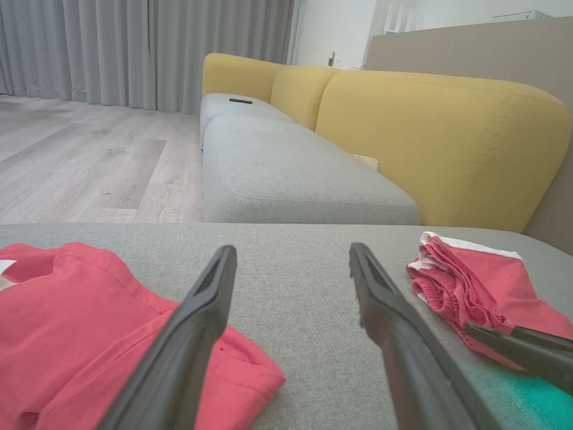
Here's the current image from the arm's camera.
the point at (x=59, y=370) depth (cm) = 16
the point at (x=373, y=318) distance from lens (cm) = 8
nearest to cam (the point at (x=35, y=212)|the point at (x=242, y=85)) = point at (x=35, y=212)
point-to-point distance the point at (x=373, y=318)–the point at (x=472, y=36) (cm) = 140
